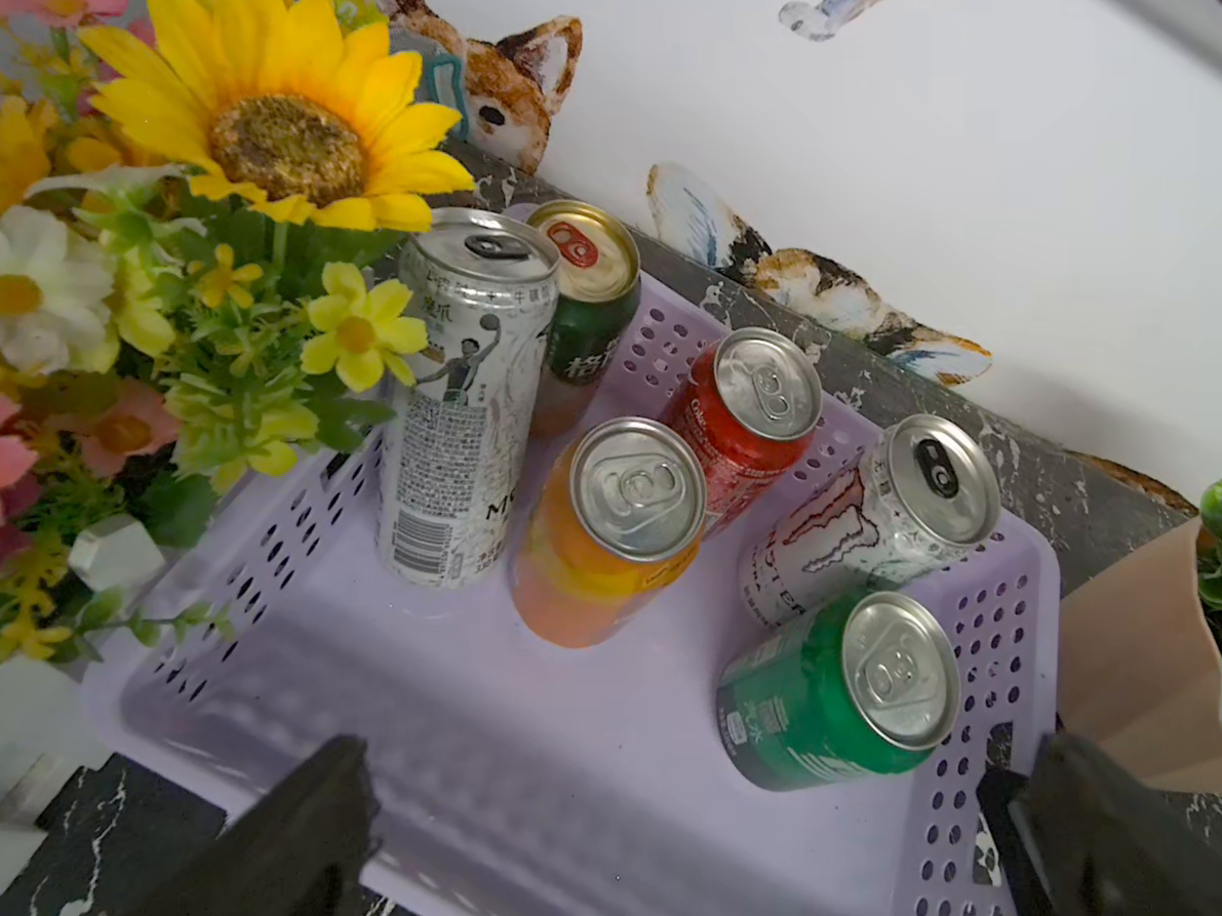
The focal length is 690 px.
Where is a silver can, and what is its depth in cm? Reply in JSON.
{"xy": [478, 270], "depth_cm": 24.0}
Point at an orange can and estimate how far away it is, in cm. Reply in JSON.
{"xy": [622, 513], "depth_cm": 25.8}
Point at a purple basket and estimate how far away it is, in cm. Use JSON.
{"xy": [581, 838], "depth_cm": 29.6}
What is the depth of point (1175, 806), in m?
0.426
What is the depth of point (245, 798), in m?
0.200
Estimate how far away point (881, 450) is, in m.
0.286
